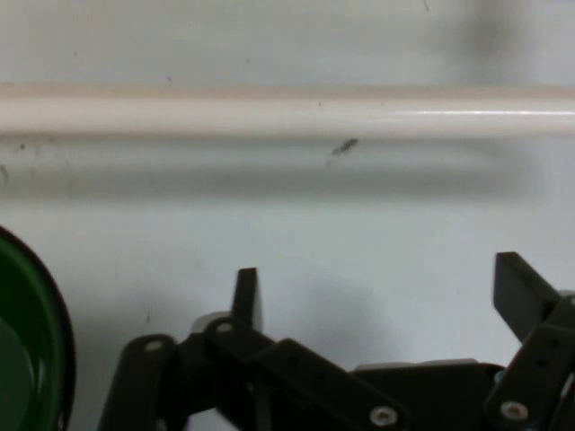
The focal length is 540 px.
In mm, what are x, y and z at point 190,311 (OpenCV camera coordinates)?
(-48, 48, 270)

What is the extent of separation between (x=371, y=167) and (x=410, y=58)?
0.225 feet

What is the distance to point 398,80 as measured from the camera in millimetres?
305

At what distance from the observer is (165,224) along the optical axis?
11.04 inches

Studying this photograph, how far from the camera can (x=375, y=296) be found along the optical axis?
0.900ft

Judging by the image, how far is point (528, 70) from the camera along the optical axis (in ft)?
1.015

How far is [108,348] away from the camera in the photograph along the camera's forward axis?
265mm

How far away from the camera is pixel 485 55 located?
1.019ft

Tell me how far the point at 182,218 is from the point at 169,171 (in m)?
0.027

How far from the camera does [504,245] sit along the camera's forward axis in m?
0.284

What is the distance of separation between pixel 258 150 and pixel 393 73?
3.49 inches

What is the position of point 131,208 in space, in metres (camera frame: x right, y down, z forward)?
(-0.081, -0.003, 0.282)

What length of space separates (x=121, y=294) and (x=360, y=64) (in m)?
0.179

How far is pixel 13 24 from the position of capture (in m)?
0.305

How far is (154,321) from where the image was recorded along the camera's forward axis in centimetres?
26.8

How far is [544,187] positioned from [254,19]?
0.606 feet

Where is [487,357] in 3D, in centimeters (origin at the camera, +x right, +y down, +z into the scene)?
(9.8, 7.1, 27.0)

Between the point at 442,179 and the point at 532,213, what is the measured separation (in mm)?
50
